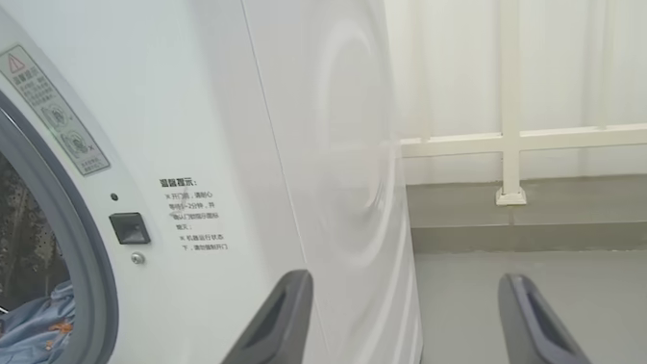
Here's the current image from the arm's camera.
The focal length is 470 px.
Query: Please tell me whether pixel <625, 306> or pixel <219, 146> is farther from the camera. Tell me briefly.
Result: Pixel <625, 306>, I'd say.
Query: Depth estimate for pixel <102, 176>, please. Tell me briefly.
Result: 31.6 cm.
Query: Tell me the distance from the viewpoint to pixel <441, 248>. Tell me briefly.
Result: About 113.5 cm from the camera.
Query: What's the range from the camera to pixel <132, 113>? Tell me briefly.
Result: The camera is 26.8 cm from pixel <132, 113>.
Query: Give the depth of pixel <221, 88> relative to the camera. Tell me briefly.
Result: The camera is 25.6 cm from pixel <221, 88>.
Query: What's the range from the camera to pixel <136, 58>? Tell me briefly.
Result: The camera is 25.6 cm from pixel <136, 58>.
